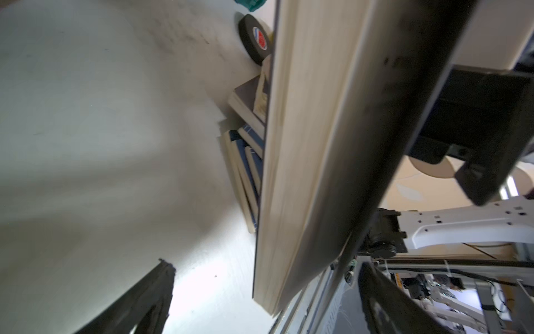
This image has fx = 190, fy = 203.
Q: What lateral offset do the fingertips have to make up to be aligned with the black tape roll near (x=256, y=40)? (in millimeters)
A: 19 millimeters to the left
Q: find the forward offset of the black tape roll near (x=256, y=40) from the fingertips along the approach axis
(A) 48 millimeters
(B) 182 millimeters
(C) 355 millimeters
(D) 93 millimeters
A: C
